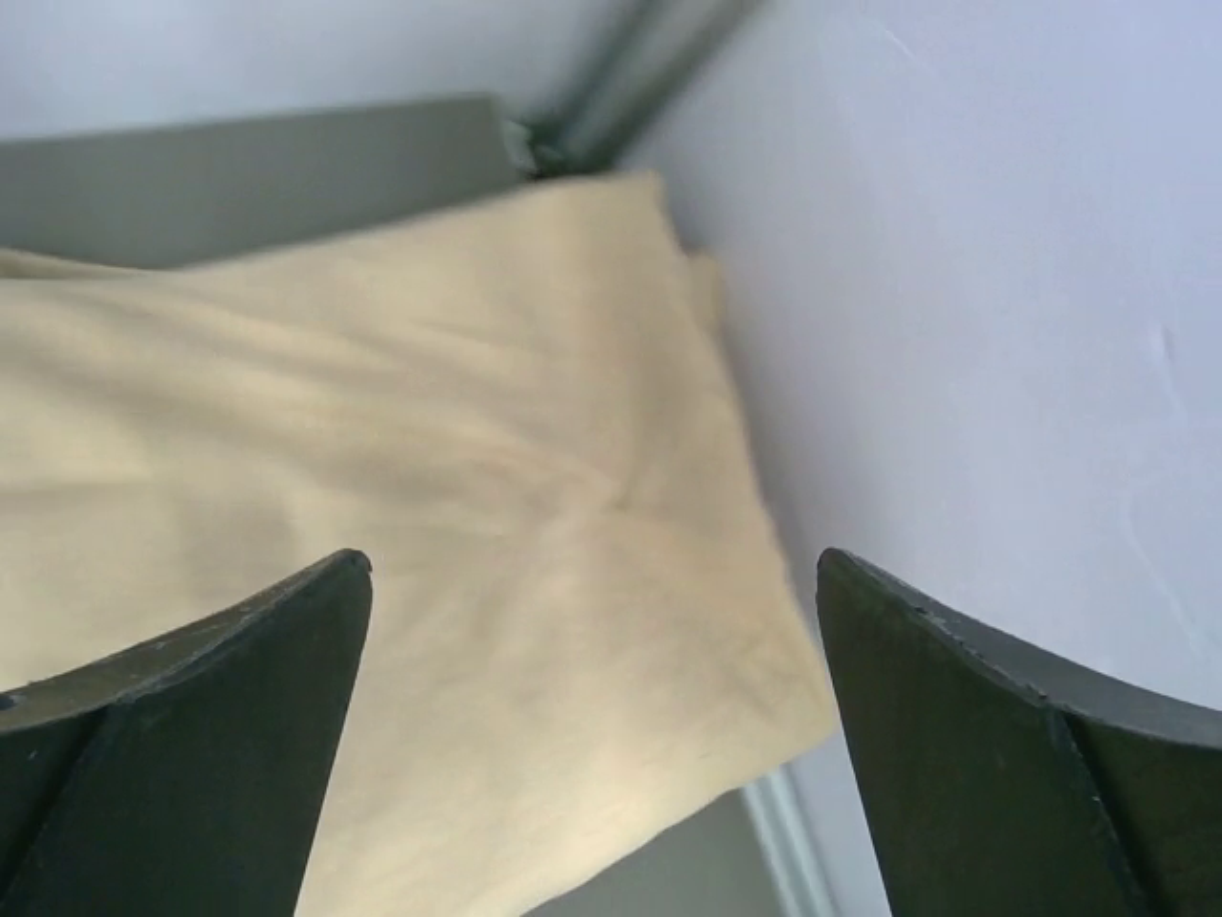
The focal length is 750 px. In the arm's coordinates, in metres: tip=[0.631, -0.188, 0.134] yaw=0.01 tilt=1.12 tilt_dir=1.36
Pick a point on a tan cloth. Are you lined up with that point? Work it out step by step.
Tan cloth: pixel (482, 396)
Where the gripper would land if lowered vertically: (485, 581)
Error right in the picture ≈ -0.004 m
Error up in the picture ≈ 0.054 m
Picture right, in the arm's axes = (cos(yaw), sin(yaw)) = (cos(0.01), sin(0.01)) = (1.000, 0.010)
Picture up, in the arm's axes = (-sin(yaw), cos(yaw)) = (-0.010, 1.000)
Move = error right × picture right + error up × picture up = -0.004 × (1.000, 0.010) + 0.054 × (-0.010, 1.000) = (-0.005, 0.054) m
New position = tip + move = (0.631, -0.188) + (-0.005, 0.054) = (0.626, -0.134) m
Length of the move = √((-0.005)² + 0.054²) = 0.054 m
Lined up (within 0.02 m)? 0.054 ≥ 0.02, so no
